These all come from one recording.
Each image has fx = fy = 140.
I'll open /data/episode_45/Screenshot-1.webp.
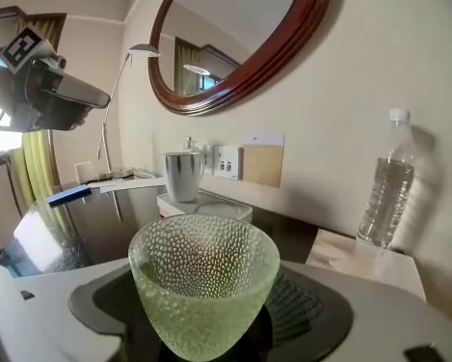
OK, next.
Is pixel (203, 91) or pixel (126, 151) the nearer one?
Pixel (203, 91).
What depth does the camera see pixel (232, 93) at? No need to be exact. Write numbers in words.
Three hundred twenty-six millimetres.
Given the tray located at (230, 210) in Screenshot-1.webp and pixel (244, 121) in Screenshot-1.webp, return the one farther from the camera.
Pixel (244, 121) in Screenshot-1.webp.
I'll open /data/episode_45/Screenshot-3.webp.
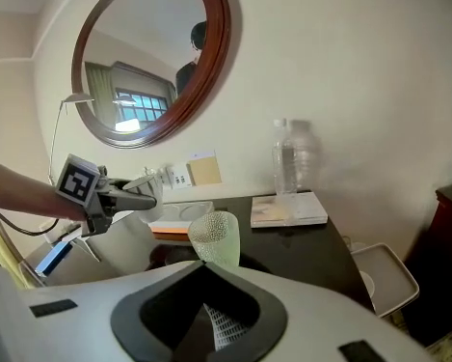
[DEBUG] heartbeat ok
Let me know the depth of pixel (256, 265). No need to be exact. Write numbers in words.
Two hundred thirty-five millimetres.
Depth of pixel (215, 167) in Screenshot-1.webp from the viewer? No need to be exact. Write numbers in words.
Four hundred thirty millimetres.
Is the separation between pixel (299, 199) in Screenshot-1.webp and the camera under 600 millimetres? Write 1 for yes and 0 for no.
1
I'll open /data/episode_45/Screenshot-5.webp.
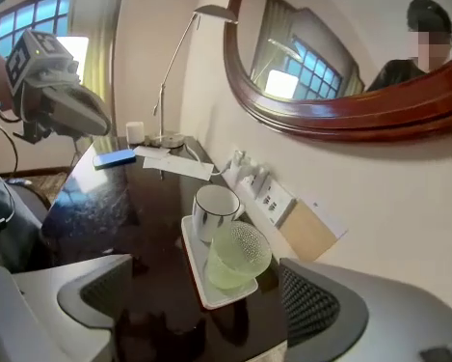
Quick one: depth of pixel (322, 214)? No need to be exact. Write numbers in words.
Two hundred thirty-one millimetres.
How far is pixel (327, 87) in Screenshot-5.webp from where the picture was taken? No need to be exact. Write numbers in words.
Two hundred millimetres.
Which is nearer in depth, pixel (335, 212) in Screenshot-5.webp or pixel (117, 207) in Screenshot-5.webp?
Pixel (335, 212) in Screenshot-5.webp.
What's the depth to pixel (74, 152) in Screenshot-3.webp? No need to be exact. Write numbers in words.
Six hundred six millimetres.
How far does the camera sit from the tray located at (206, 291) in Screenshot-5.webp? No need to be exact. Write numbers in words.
One hundred ninety-one millimetres.
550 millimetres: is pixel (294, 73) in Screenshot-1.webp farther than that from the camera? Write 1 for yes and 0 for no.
0
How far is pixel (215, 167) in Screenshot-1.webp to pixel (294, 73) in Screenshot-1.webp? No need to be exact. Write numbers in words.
Three hundred eight millimetres.
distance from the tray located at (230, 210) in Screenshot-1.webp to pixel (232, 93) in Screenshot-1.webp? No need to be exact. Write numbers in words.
Two hundred seventy-four millimetres.
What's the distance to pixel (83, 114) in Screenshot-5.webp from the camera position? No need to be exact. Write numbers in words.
One hundred seventeen millimetres.
